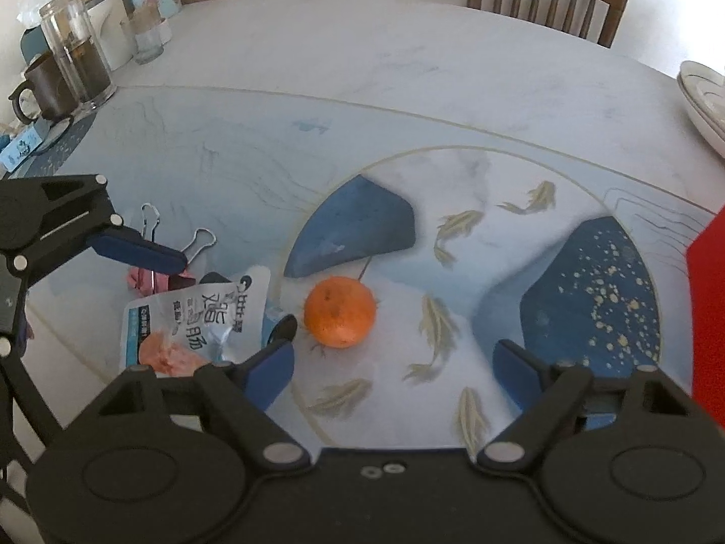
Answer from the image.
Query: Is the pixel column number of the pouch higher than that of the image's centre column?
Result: no
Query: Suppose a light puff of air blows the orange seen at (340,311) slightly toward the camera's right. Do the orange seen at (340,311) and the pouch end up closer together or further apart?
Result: further apart
